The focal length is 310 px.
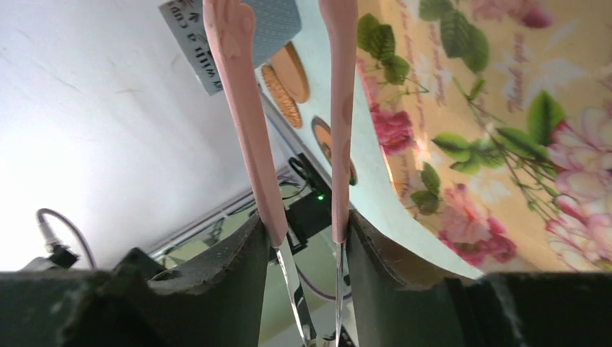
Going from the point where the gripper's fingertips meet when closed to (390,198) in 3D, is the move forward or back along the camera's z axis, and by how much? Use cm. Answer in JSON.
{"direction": "forward", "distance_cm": 11.4}

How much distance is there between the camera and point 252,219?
0.400 ft

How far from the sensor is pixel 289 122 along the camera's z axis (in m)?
0.46

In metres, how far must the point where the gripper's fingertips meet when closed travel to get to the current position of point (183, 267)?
0.08

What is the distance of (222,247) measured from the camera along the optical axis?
0.308 ft

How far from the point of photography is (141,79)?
21.36 inches

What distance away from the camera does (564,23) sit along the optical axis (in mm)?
73

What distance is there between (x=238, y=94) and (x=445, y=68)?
79 millimetres

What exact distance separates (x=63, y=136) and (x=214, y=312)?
2.122 feet

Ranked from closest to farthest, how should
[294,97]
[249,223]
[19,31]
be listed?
[249,223]
[294,97]
[19,31]

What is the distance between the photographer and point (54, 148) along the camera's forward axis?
54.8 cm

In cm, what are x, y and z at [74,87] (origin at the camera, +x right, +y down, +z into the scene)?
(-38.2, -14.0, 50.1)

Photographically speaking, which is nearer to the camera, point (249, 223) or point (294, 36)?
point (249, 223)

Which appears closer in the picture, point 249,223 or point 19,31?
point 249,223

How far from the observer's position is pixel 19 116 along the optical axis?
491mm

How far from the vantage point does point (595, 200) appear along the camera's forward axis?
0.298 ft

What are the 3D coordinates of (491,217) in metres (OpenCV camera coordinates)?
(0.085, 0.020, 0.143)

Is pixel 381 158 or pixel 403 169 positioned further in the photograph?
pixel 381 158

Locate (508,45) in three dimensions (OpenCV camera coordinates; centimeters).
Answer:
(5.8, -3.7, 8.9)

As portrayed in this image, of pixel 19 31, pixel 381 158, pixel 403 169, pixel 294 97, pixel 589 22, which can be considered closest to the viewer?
pixel 589 22

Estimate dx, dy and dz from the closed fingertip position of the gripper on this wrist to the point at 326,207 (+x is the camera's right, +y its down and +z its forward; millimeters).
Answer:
(28, 34, 333)

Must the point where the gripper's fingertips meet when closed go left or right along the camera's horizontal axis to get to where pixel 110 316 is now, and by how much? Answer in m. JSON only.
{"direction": "left", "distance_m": 0.021}

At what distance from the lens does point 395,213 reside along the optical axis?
27.2 cm

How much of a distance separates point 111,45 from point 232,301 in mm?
561

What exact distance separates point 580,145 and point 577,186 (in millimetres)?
15

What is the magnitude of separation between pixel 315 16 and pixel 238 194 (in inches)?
27.99

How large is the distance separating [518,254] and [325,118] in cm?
21.5
